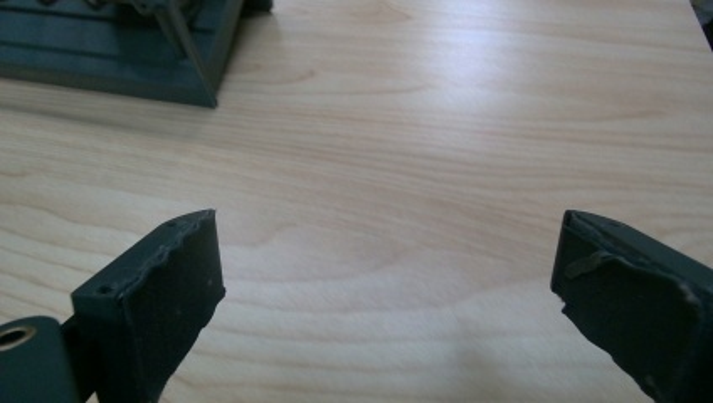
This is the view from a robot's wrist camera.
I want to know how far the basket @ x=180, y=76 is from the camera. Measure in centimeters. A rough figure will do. 19
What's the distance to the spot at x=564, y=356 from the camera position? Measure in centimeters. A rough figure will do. 12
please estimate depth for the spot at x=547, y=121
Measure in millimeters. 179
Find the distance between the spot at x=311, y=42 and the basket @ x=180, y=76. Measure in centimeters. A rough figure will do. 8
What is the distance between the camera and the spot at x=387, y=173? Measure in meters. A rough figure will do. 0.17
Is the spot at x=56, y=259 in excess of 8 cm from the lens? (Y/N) Y
